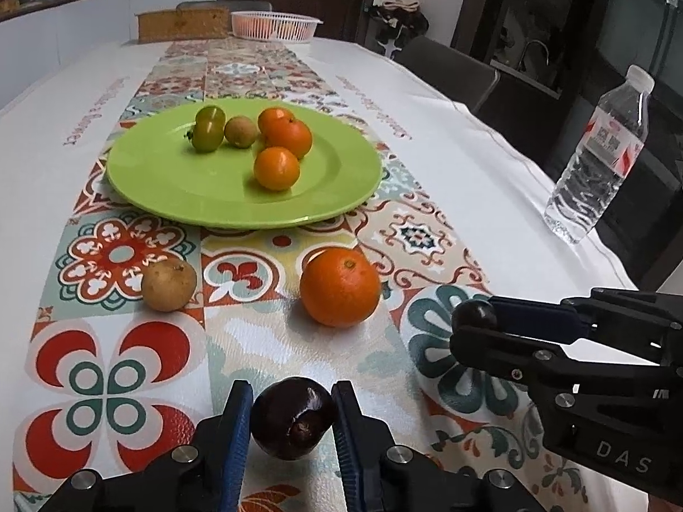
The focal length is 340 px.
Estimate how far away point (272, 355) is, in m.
0.160
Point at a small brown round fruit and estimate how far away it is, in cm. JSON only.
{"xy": [168, 286], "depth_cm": 15.1}
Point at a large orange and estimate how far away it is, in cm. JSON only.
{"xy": [340, 287], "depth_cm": 15.3}
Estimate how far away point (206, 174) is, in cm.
23.9
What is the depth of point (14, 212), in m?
0.204
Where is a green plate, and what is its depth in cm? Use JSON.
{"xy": [183, 186], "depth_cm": 22.5}
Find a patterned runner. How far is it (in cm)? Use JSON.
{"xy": [117, 403], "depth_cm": 13.4}
